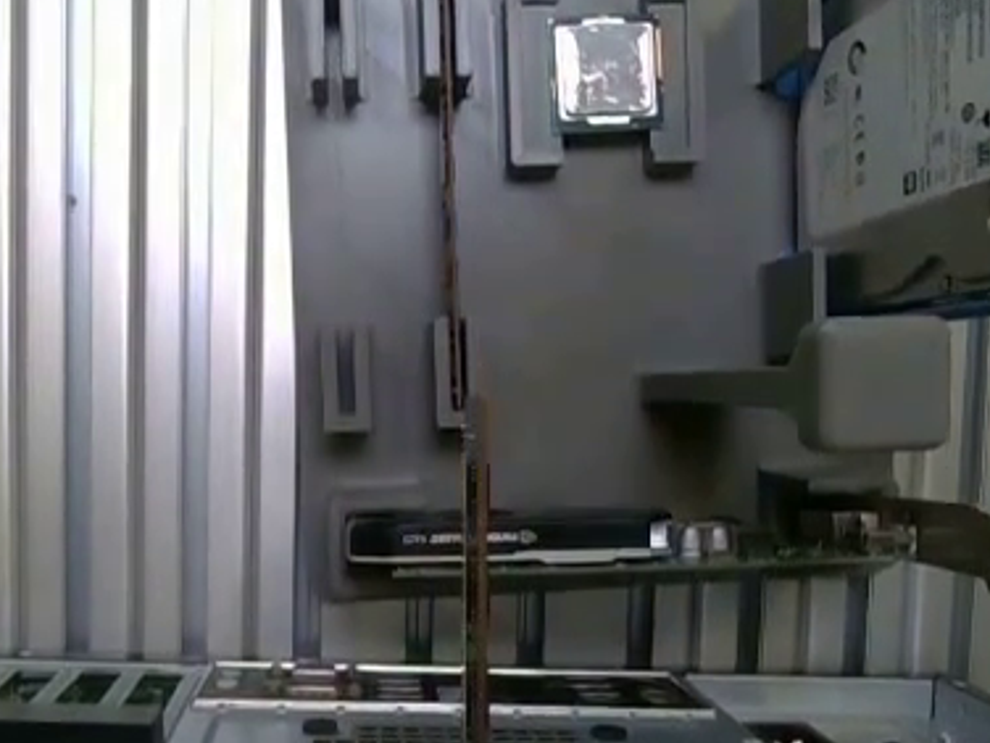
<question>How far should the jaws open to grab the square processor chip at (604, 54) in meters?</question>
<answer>0.03 metres.</answer>
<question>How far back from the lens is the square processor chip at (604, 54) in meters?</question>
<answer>0.33 metres.</answer>
